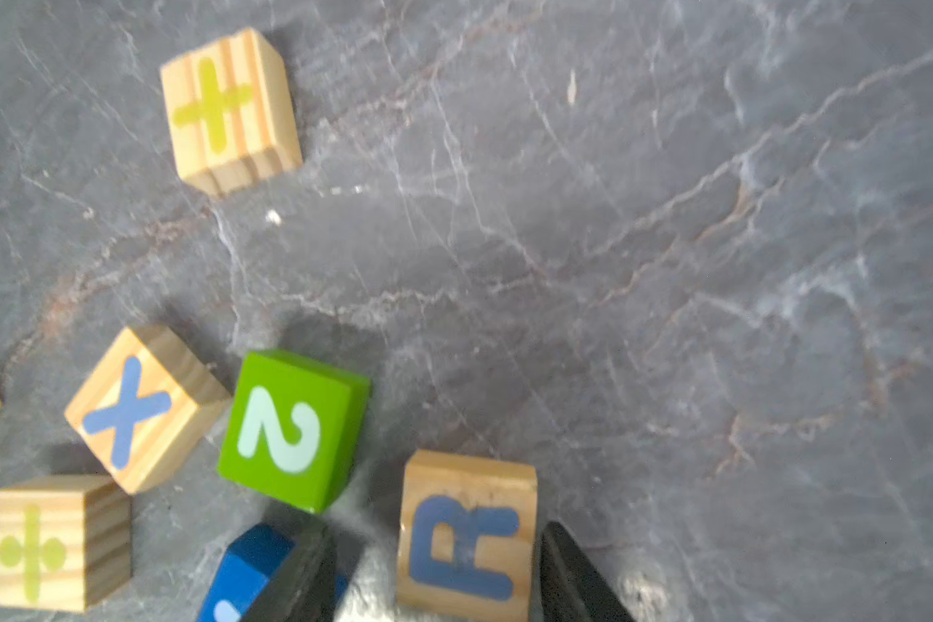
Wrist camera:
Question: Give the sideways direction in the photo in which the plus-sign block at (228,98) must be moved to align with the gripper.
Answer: right

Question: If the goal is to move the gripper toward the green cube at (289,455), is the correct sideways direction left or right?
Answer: left

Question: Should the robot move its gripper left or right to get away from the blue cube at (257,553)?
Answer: right

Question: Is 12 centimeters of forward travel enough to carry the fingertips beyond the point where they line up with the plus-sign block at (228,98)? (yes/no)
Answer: yes

